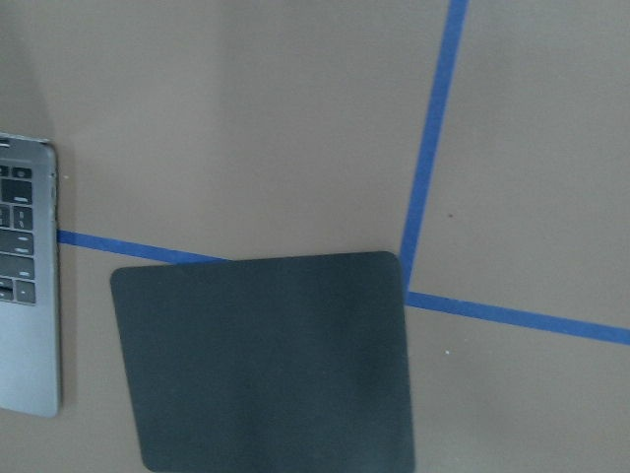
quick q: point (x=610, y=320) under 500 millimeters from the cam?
Yes.
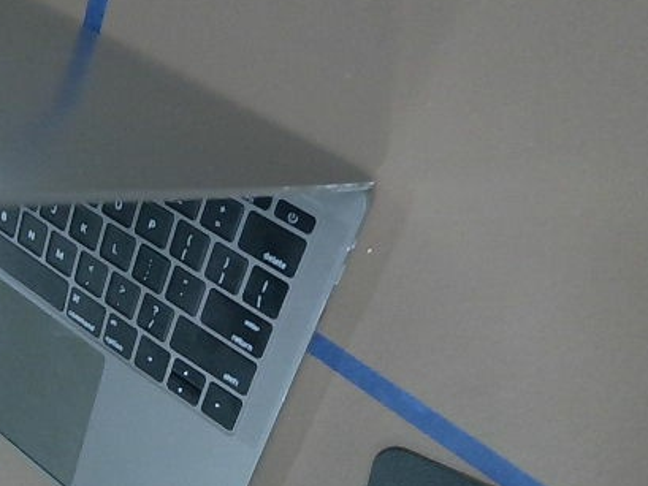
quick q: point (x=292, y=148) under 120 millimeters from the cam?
No.
